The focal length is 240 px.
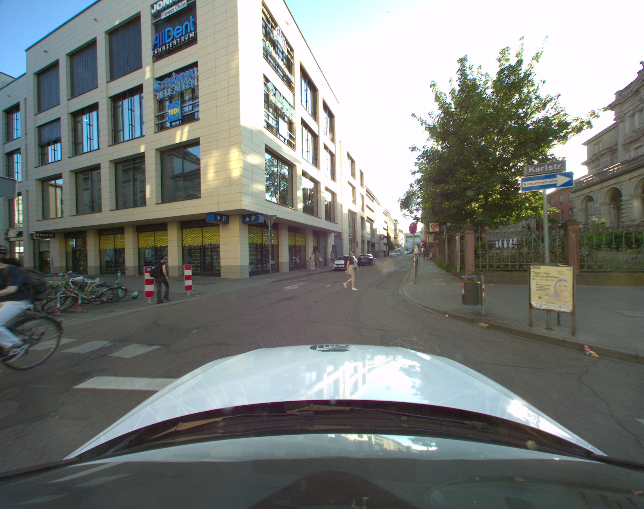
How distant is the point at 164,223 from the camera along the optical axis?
53.2ft

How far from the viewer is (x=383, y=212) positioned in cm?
7454

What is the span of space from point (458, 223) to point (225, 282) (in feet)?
43.4

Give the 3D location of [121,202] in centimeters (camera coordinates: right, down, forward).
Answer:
(-1464, -360, 1724)

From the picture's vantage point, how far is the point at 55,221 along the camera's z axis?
19.2 meters

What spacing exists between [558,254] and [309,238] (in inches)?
687

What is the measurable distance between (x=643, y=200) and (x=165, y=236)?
39403mm

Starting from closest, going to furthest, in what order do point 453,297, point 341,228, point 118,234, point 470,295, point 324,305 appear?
1. point 470,295
2. point 324,305
3. point 453,297
4. point 118,234
5. point 341,228

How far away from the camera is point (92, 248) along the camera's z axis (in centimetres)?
1971

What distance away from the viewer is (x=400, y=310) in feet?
22.7

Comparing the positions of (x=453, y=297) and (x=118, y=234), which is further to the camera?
(x=118, y=234)

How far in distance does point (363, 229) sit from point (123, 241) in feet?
122

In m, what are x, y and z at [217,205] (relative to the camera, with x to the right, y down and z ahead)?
(-5.93, -2.54, 13.07)

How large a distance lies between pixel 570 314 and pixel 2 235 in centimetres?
4448

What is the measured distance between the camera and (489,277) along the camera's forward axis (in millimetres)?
10092

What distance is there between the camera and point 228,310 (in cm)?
711

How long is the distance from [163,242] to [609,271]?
23.7 meters

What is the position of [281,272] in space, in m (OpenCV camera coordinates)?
(-3.48, 1.46, 18.82)

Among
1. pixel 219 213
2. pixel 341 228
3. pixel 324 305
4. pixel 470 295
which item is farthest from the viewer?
pixel 341 228

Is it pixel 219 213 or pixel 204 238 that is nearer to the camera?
pixel 219 213

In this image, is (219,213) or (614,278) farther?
(219,213)

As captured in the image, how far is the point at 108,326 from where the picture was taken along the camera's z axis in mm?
5613

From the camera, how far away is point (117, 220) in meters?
16.3
